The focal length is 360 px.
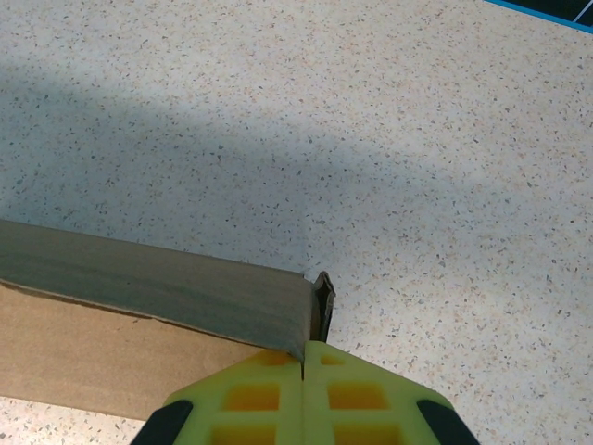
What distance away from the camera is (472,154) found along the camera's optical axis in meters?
0.314

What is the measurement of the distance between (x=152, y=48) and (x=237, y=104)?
0.105m

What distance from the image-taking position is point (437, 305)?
0.276 m

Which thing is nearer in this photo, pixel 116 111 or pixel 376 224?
pixel 376 224

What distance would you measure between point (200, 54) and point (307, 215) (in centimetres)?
18.9

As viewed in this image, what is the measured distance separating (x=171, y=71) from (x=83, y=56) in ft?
0.287

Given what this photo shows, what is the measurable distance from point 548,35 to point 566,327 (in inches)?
10.96

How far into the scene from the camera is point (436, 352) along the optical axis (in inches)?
10.49

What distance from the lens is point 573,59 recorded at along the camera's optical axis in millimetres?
344

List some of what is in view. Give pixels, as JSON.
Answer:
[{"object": "paper box", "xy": [168, 288]}]

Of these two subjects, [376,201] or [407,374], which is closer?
[407,374]

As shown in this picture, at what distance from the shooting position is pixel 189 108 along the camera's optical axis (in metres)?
0.325

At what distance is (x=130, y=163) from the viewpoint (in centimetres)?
30.8

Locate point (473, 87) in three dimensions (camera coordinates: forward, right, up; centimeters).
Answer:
(33.4, 16.3, 12.9)

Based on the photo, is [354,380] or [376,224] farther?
[376,224]

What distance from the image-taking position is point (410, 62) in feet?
1.119

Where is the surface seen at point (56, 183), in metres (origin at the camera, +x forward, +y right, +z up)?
(0.303, -0.203, 0.036)

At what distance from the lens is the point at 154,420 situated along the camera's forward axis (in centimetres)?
5.8
